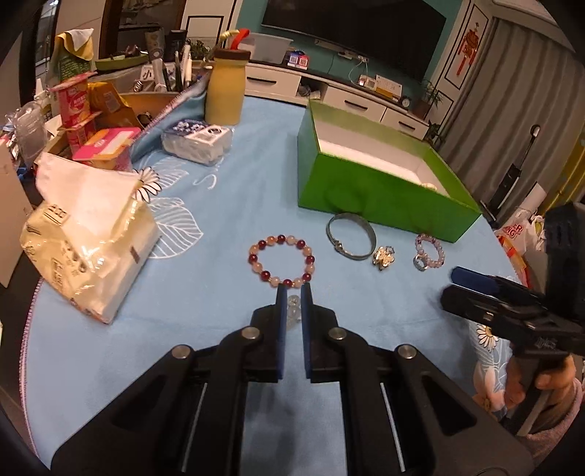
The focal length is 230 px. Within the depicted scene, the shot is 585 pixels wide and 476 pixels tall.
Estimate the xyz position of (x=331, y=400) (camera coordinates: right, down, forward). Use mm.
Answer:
(28, 121, 127)

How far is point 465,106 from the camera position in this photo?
70.50 inches

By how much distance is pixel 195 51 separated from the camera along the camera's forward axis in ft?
3.98

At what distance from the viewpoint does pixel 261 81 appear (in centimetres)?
145.4

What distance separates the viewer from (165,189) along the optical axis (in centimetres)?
21.5

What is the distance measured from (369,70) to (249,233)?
2282 mm

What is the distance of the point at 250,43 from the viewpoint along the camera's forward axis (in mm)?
1214

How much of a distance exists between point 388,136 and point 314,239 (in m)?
0.29

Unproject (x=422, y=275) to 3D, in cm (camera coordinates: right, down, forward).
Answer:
(15.7, 5.3, 23.5)

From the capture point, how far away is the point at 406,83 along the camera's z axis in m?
1.76

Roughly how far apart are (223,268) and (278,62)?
71.14 inches

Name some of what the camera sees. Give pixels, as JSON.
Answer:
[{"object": "red bead bracelet", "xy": [282, 261]}]

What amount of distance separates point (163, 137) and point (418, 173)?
1.569 feet

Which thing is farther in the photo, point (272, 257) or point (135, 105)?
point (135, 105)

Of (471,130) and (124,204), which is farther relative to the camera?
(471,130)

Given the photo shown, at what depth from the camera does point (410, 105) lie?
1929 millimetres

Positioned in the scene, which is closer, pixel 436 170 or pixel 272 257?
pixel 272 257

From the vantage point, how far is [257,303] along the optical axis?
0.547ft
